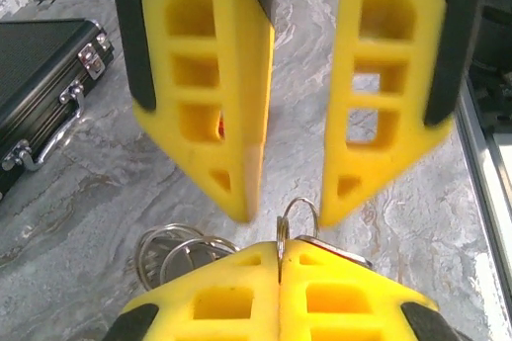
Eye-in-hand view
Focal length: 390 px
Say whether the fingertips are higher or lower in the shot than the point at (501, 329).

higher

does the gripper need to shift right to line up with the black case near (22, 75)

no

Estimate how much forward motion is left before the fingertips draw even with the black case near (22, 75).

13.0 in

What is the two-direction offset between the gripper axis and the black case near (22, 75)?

left by 11.0 in, then down by 2.7 in

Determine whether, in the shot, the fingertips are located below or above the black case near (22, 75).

below

